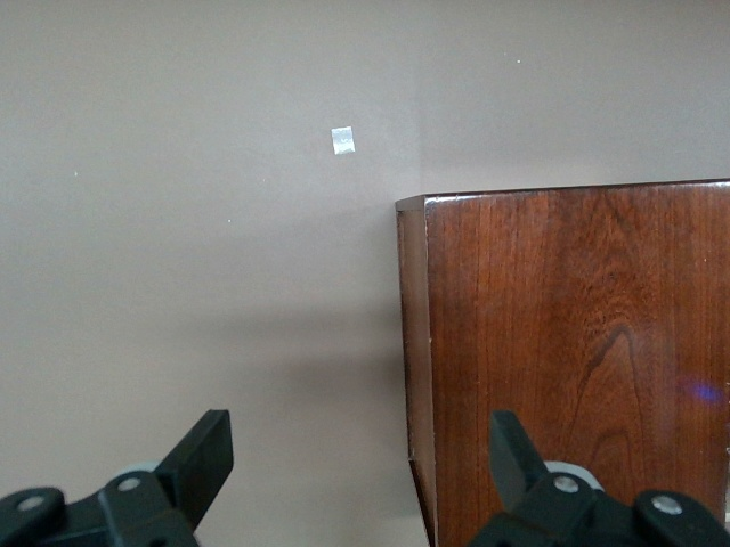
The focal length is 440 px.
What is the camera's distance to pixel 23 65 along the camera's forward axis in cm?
49.5

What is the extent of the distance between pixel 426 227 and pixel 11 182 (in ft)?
1.63

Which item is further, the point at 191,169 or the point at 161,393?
the point at 161,393

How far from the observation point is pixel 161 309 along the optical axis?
1.774 ft

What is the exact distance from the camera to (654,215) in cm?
34.6

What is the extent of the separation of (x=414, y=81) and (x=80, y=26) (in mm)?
382

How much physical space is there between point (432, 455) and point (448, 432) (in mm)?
29

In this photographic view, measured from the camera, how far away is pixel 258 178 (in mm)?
525

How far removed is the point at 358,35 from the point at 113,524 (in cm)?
53.4

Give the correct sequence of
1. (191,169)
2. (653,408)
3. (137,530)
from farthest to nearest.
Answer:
(191,169) → (653,408) → (137,530)

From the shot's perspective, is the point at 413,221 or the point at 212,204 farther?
the point at 212,204

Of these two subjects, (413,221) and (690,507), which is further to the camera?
(413,221)

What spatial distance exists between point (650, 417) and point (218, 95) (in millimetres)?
546

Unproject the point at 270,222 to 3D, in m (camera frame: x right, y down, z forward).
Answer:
(-0.118, -0.067, 0.533)

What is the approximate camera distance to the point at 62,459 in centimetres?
56.1

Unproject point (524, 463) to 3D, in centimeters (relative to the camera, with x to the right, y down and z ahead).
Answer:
(4.1, 4.9, 11.6)

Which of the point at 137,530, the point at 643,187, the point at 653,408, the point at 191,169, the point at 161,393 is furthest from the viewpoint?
the point at 161,393

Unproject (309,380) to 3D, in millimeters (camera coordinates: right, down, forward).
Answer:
(-75, 129, 563)

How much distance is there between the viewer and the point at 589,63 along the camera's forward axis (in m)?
0.53

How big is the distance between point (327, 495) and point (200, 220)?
39.2 centimetres

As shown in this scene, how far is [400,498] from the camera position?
59.3cm

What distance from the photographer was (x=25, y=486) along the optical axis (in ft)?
1.85

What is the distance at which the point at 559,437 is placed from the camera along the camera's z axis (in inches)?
14.40
